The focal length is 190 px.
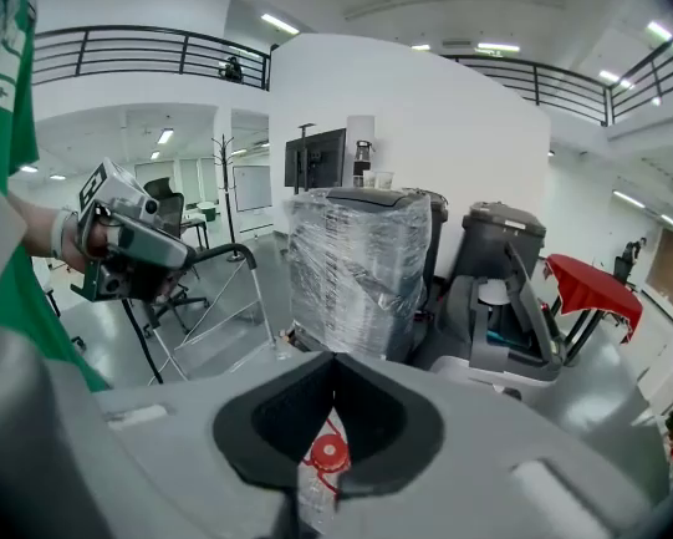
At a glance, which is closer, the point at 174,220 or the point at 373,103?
the point at 174,220

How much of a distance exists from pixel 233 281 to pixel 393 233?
203.4 centimetres

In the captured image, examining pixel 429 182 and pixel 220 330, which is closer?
pixel 220 330

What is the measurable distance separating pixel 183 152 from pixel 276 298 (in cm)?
732.4

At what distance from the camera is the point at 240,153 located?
20.546 feet

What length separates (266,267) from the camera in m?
2.447

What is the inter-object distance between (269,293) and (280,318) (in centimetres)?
42.4

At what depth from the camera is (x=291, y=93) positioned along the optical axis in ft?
7.466

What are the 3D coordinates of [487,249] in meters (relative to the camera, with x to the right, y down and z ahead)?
(0.975, -0.120, 1.029)

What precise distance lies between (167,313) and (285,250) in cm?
179.2

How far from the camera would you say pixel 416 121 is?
1.577 m

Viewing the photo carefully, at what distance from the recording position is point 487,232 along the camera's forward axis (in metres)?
1.002

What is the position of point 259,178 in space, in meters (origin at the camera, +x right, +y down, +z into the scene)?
(-1.605, -1.880, 3.494)

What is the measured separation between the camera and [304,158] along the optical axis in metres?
2.109

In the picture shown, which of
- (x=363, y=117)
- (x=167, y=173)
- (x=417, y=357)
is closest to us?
(x=417, y=357)

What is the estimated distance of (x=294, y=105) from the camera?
91.75 inches

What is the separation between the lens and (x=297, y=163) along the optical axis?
2216 millimetres

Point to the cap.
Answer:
(330, 452)
